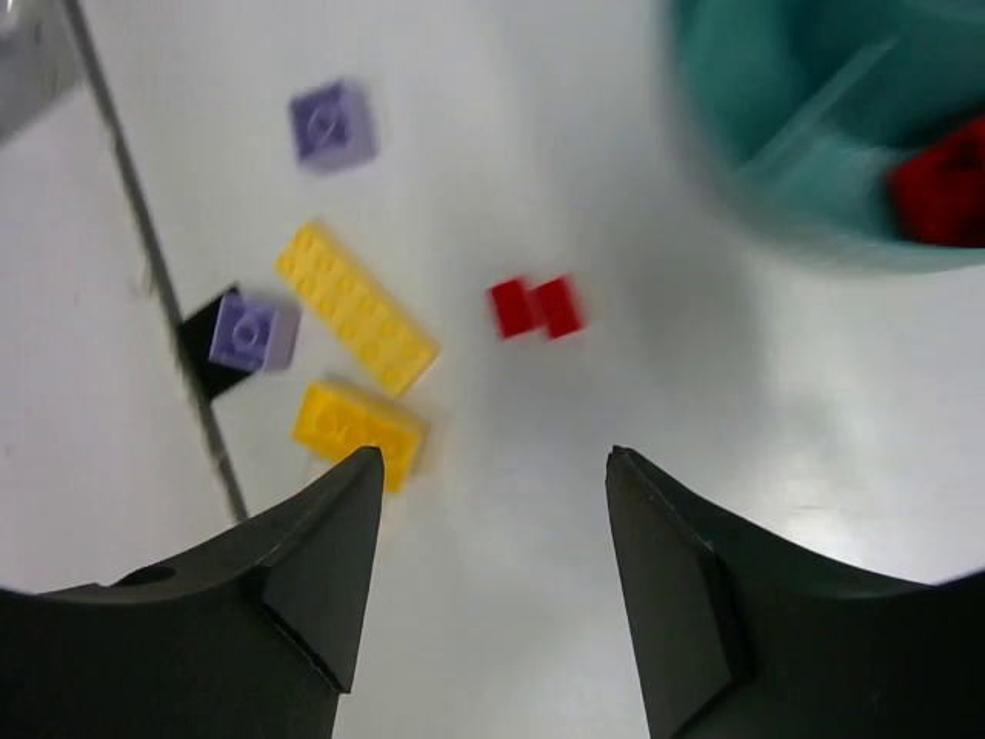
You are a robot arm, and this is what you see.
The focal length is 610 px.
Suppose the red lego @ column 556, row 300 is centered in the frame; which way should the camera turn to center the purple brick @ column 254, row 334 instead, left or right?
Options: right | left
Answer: left
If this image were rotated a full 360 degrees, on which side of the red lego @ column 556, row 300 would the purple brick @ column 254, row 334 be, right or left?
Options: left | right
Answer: left
